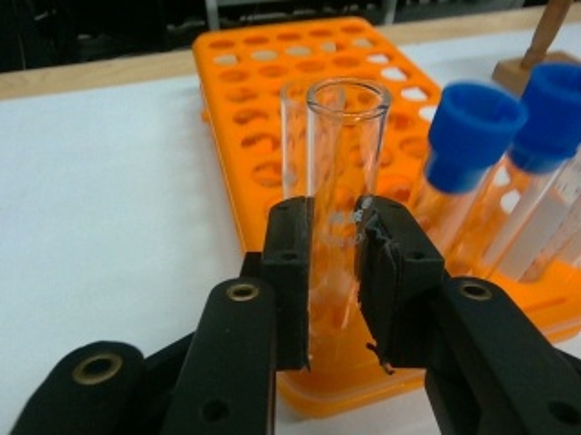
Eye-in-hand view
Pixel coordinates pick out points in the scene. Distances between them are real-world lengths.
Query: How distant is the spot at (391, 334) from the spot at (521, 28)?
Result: 51.3 centimeters
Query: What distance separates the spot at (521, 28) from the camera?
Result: 45.1 centimeters
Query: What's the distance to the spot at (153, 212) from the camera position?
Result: 21.6 centimeters
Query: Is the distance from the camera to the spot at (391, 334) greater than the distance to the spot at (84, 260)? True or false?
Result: False
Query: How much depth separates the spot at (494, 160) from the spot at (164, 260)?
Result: 11.8 centimeters
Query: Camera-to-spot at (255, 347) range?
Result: 5.8 centimeters
